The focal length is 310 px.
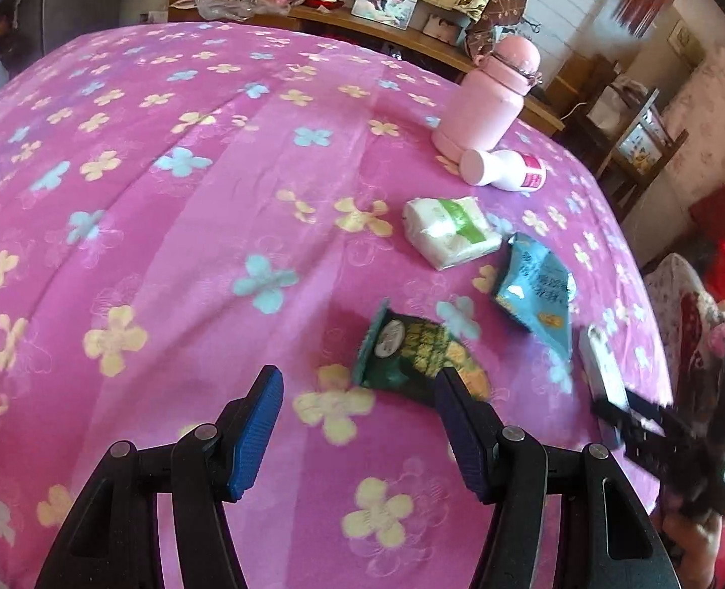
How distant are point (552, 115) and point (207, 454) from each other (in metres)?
1.638

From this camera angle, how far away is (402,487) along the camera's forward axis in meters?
0.138

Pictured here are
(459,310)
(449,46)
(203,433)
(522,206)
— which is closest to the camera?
(203,433)

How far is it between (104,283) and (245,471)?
0.490 feet

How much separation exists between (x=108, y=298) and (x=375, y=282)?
0.166 metres

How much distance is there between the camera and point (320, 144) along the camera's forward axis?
256 millimetres

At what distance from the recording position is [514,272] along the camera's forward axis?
0.223 metres

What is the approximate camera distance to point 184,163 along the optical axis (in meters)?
0.198

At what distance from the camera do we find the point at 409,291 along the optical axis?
0.202 meters

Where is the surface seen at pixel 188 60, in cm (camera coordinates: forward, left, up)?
(29.8, 24.9, 34.1)

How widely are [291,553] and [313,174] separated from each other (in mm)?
251

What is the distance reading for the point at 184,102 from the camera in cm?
24.0

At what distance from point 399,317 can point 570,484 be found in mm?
121

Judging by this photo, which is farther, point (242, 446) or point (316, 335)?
point (316, 335)

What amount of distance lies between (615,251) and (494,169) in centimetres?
32.9

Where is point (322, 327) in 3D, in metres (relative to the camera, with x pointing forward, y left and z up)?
(0.170, 0.022, -0.018)

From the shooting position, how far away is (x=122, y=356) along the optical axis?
0.405 feet

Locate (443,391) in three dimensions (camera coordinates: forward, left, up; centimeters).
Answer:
(10.5, -2.9, -3.5)

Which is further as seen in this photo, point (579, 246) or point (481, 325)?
point (579, 246)

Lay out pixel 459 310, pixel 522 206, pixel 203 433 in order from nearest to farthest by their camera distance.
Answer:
pixel 203 433 < pixel 459 310 < pixel 522 206

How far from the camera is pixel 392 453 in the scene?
0.147m

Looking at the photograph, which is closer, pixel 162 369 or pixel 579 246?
pixel 162 369

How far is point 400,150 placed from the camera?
0.956 ft
